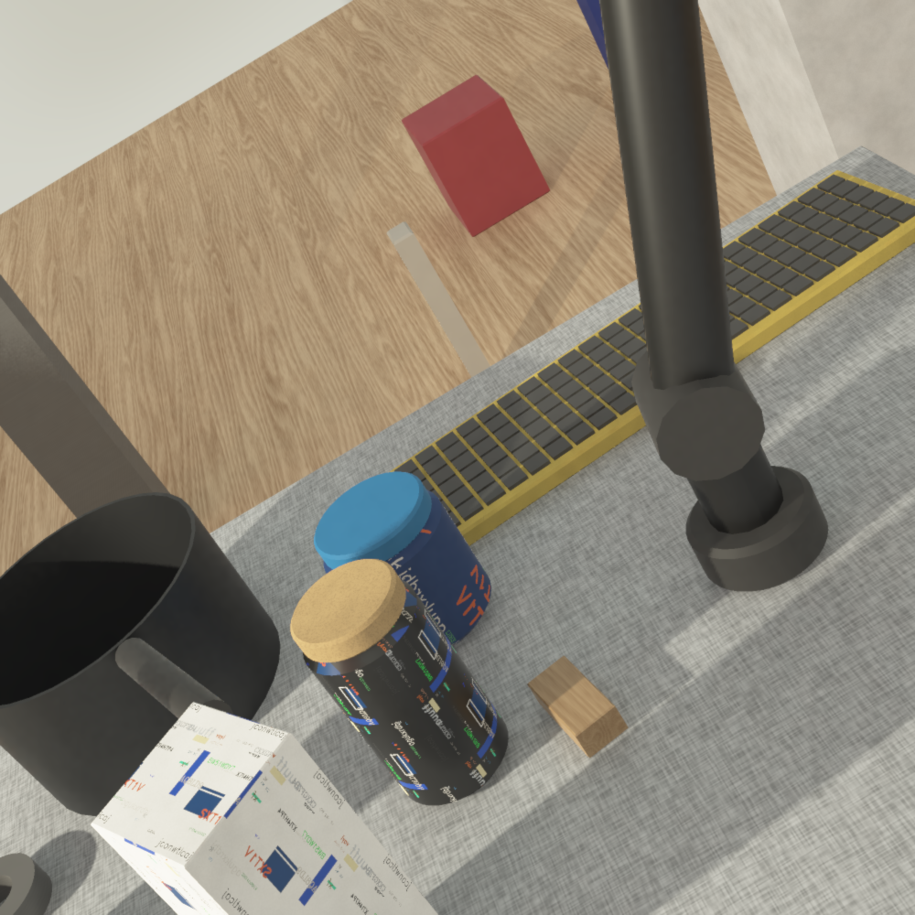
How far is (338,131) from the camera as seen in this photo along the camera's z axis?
4099 mm

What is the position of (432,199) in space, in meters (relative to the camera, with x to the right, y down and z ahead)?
(-0.060, -0.615, 3.373)

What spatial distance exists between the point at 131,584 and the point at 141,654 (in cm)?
24.1

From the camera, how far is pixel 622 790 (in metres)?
0.754

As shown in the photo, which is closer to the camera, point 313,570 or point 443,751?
point 443,751

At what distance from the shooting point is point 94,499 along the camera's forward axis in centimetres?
258.9

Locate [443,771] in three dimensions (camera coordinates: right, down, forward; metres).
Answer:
(-0.008, 0.174, 0.784)

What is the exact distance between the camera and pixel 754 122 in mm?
1798

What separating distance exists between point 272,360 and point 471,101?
70.6 centimetres

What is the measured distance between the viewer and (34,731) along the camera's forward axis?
0.899 m

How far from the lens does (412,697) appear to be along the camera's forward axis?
2.481ft

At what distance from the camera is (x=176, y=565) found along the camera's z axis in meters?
1.065

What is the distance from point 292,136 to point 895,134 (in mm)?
2926

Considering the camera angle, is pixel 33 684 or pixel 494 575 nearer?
pixel 494 575

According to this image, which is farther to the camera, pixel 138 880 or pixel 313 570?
pixel 313 570

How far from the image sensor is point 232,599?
3.147 feet

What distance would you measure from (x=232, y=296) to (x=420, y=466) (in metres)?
2.519

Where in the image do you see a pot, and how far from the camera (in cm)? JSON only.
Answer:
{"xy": [95, 610], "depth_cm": 107.7}
